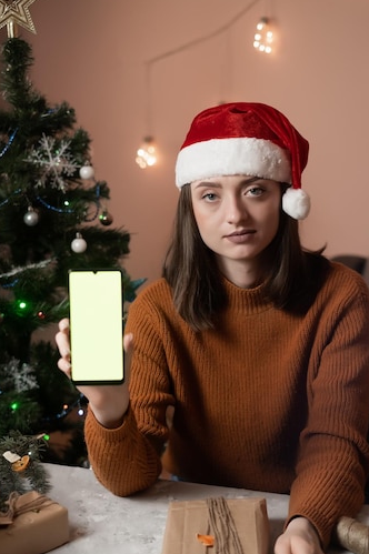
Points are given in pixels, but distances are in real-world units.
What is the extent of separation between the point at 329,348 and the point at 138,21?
6.70 ft

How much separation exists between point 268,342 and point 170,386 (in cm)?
21

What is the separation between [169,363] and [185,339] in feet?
0.20

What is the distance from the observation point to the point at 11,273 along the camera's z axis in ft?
6.17

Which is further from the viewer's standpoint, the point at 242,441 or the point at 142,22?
the point at 142,22

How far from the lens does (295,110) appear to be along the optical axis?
2720 mm

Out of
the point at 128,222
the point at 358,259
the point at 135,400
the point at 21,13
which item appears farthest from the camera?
the point at 128,222

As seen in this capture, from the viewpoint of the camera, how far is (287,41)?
2.71 metres

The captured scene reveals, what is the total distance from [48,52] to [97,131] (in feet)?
1.26

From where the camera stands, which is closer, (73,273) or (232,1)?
(73,273)

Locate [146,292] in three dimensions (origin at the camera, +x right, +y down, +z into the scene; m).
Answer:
(-0.08, 0.03, 1.52)

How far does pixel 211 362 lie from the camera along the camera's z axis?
146cm

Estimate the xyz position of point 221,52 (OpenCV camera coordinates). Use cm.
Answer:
(14, -86, 287)

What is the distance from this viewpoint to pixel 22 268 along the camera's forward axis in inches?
74.5

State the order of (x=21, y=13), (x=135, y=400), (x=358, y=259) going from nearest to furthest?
(x=135, y=400)
(x=21, y=13)
(x=358, y=259)

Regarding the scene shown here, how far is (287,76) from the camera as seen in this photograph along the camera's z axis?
2.73 meters

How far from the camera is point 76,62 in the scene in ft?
10.2

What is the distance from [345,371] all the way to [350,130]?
59.3 inches

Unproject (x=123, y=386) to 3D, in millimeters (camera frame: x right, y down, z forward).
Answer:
(-95, 172, 1152)

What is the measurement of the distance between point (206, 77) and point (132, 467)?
6.77 feet

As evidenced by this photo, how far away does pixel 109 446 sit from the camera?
3.91ft

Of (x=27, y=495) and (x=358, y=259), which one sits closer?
(x=27, y=495)

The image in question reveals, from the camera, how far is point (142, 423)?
4.35 ft
